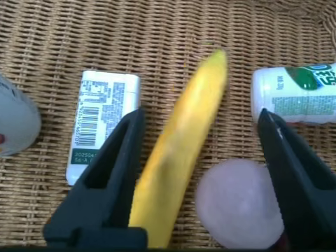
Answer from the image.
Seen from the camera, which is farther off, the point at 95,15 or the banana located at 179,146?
the point at 95,15

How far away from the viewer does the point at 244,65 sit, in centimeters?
23.7 cm

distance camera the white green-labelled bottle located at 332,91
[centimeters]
16.6 cm

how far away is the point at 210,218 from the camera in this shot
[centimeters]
15.5 cm

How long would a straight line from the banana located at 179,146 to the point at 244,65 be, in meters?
0.125 m

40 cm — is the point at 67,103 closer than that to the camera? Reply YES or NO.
YES

